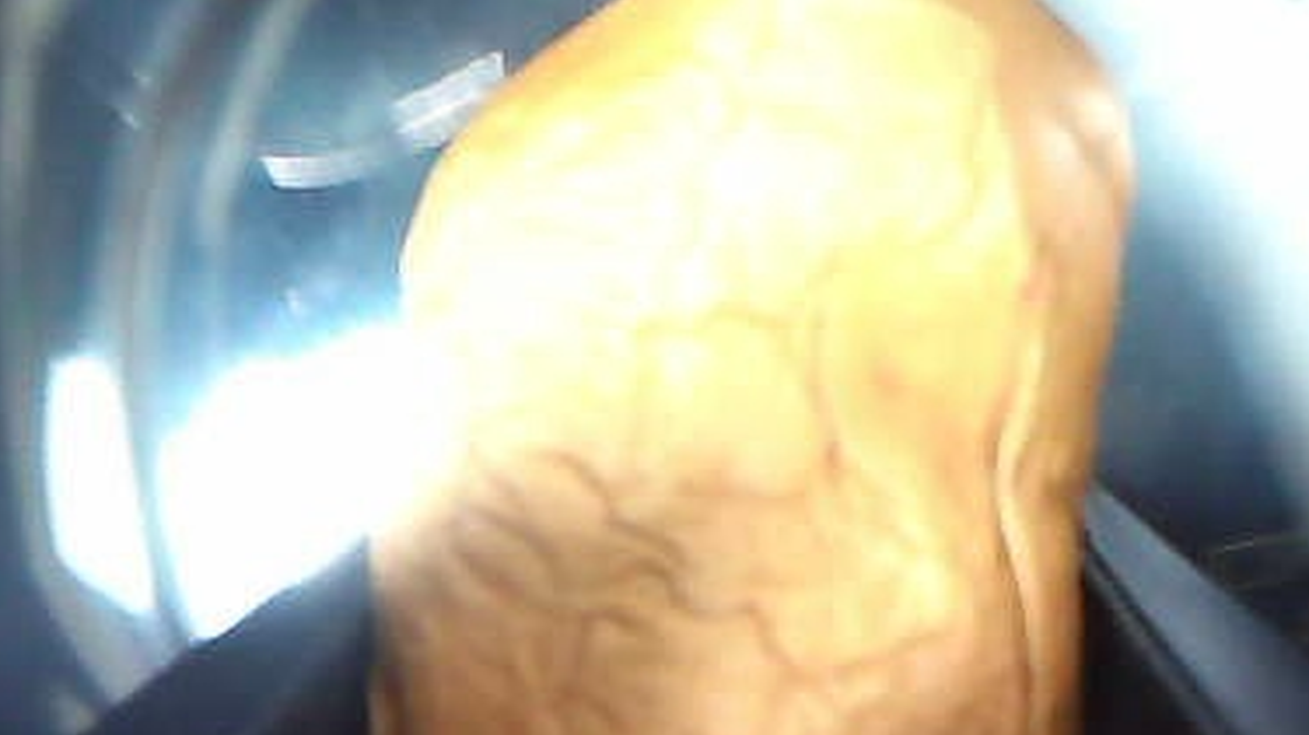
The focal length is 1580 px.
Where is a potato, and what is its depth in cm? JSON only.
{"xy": [747, 481], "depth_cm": 9.5}
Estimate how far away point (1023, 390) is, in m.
0.099
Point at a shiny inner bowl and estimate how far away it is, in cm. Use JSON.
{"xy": [103, 22], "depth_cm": 16.3}
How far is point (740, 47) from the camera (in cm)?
10.1
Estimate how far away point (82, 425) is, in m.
0.164
